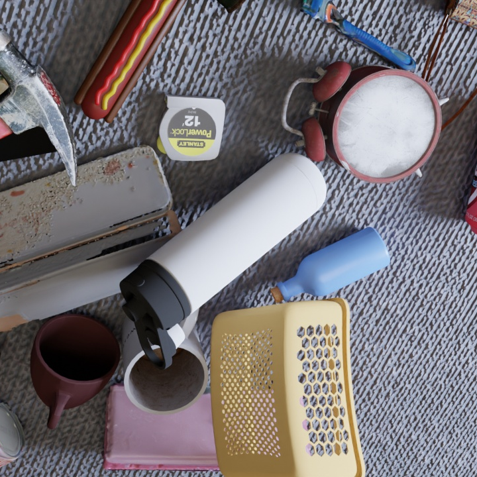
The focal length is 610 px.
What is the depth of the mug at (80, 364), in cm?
62.7
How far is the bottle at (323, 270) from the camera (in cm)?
66.7
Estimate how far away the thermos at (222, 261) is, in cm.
58.1
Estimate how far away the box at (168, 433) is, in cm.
71.4
